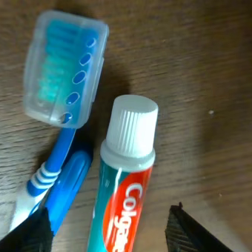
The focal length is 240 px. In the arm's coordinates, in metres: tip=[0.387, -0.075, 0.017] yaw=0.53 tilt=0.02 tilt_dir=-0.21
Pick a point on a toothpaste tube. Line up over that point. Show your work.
Toothpaste tube: pixel (121, 204)
Spot straight below the gripper: (109, 210)
Offset right in the image ≈ 0.006 m
Offset up in the image ≈ 0.004 m
Image right, in the arm's axes = (cos(yaw), sin(yaw)) = (cos(0.53), sin(0.53)) = (0.863, 0.506)
Image up, in the arm's axes = (-sin(yaw), cos(yaw)) = (-0.506, 0.863)
Move = offset right × image right + offset up × image up = 0.006 × (0.863, 0.506) + 0.004 × (-0.506, 0.863) = (0.003, 0.006) m
Goal = tip + move = (0.387, -0.075) + (0.003, 0.006) = (0.390, -0.069) m
Distance to move = √(0.003² + 0.006²) = 0.007 m
Lined up before the move (within 0.02 m)? 0.007 < 0.02, so yes
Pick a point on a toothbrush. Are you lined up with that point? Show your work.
Toothbrush: pixel (62, 70)
Spot straight below the gripper: (109, 210)
Offset right in the image ≈ -0.015 m
Offset up in the image ≈ 0.056 m
Image right, in the arm's axes = (cos(yaw), sin(yaw)) = (cos(0.53), sin(0.53)) = (0.863, 0.506)
Image up, in the arm's axes = (-sin(yaw), cos(yaw)) = (-0.506, 0.863)
Move = offset right × image right + offset up × image up = -0.015 × (0.863, 0.506) + 0.056 × (-0.506, 0.863) = (-0.041, 0.041) m
Goal = tip + move = (0.387, -0.075) + (-0.041, 0.041) = (0.346, -0.034) m
Distance to move = √((-0.041)² + 0.041²) = 0.058 m
Lined up (within 0.02 m)? 0.058 ≥ 0.02, so no
